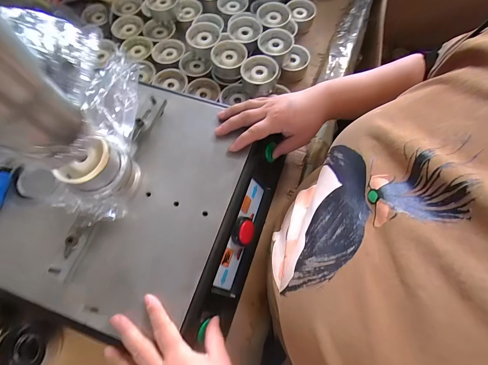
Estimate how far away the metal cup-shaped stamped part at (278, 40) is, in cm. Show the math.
Edges: (257, 42), (294, 42)
True size ≈ 6.9 cm
Size in pixels = 294 − 257 = 37 px
Focal length ≈ 270 px
Depth = focal length × true size ÷ size in pixels = 270 × 6.9 ÷ 37 = 50.4 cm
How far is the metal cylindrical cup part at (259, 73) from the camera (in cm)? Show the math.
Edges: (258, 54), (258, 97)
True size ≈ 8.1 cm
Size in pixels = 97 − 54 = 43 px
Depth = focal length × true size ÷ size in pixels = 270 × 8.1 ÷ 43 = 50.9 cm
